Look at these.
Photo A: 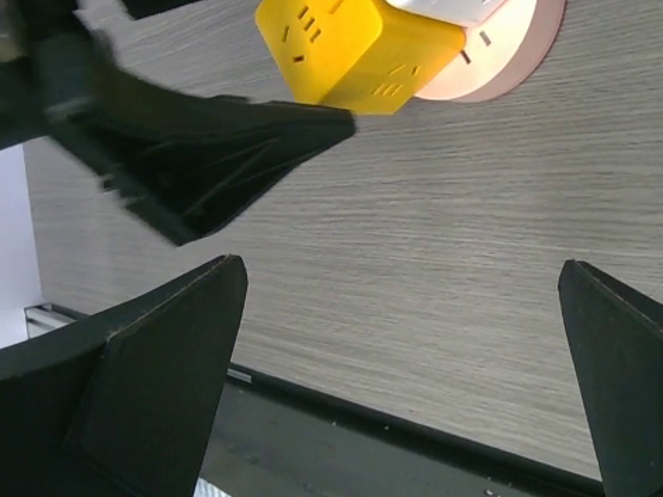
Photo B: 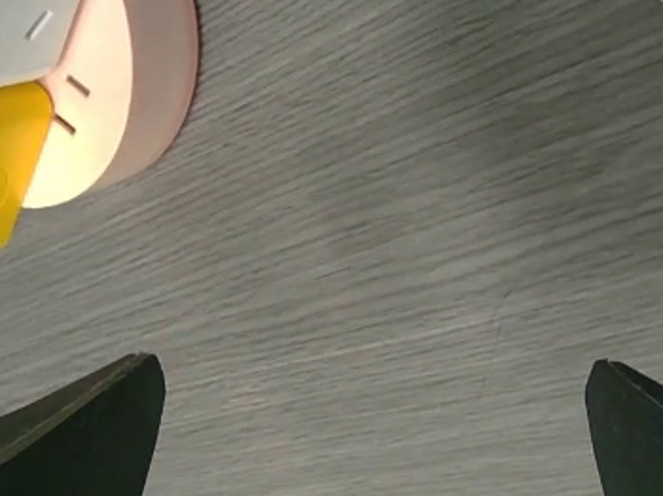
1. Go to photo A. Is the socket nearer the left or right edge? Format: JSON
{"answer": "right"}
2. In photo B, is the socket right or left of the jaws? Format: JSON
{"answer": "left"}
